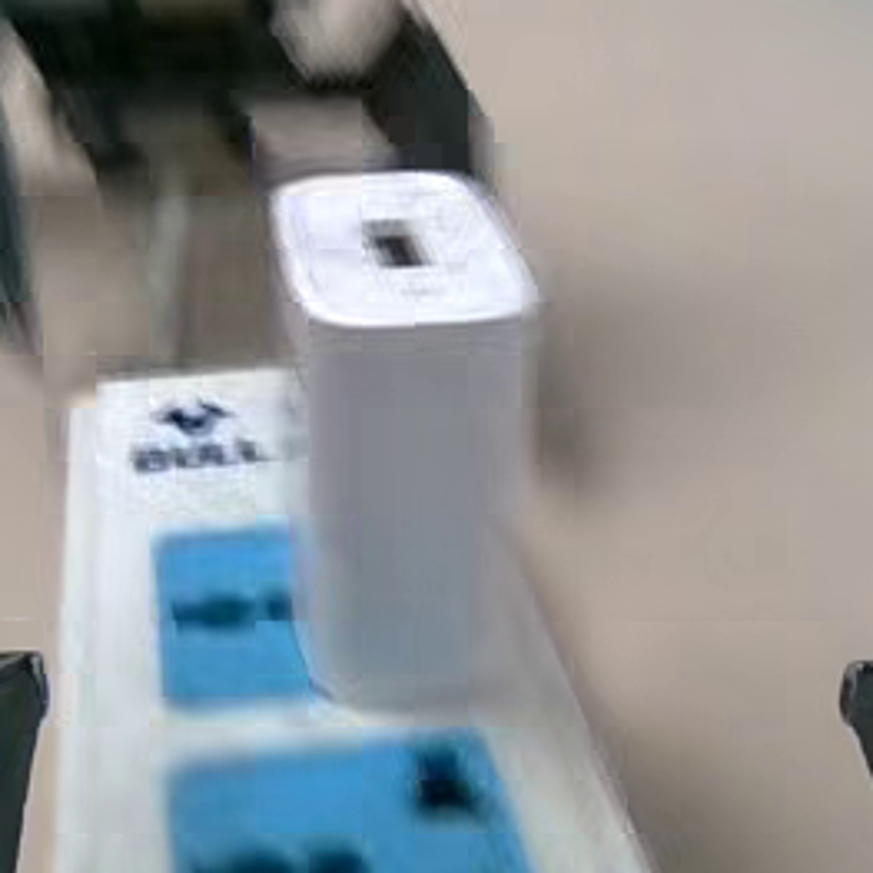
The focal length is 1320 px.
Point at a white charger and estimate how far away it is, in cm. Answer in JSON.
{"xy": [409, 300], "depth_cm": 12.9}
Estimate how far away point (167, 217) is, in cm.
27.7
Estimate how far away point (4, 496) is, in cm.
23.9
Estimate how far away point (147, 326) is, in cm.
28.5
